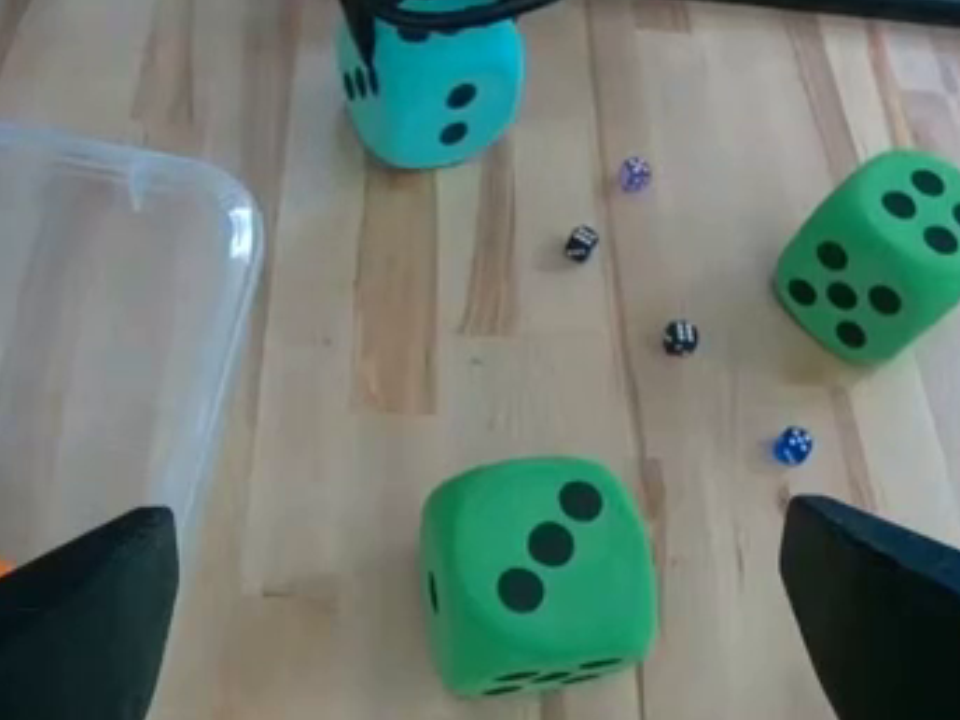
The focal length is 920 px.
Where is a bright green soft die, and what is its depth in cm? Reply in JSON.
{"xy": [535, 533], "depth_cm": 34.1}
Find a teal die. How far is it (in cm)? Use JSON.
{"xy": [435, 99], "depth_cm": 47.3}
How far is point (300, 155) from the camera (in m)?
0.519
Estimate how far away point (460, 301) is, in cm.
48.2
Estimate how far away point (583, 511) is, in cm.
34.7
